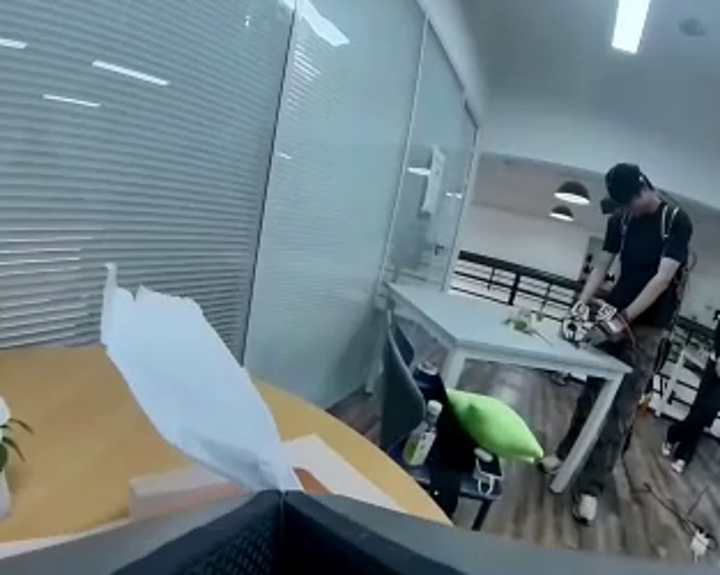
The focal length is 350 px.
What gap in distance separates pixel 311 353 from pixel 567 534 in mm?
1508

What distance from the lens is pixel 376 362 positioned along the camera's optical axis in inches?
98.06

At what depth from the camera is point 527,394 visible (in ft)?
9.767

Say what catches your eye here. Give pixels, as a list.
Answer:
- paper [187,396]
- person [645,284]

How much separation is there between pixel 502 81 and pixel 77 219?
4.413m

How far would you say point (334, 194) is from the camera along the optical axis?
4.922 ft

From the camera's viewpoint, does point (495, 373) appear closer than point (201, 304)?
No

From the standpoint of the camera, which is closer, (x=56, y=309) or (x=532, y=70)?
(x=56, y=309)

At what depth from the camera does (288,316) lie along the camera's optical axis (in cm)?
141.3

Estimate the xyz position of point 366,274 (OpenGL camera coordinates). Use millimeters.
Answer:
(41, 73, -2011)

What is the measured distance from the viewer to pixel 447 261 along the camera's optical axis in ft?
12.220

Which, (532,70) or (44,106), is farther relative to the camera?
(532,70)

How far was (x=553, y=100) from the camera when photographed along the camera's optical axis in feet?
11.868

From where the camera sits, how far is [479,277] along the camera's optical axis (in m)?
4.437

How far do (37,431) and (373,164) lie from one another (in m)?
1.736

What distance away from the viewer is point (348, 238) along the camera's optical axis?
67.09 inches

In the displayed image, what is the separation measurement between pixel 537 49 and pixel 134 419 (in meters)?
4.799

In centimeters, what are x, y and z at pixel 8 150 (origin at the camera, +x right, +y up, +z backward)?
(-65.0, 29.5, -43.8)
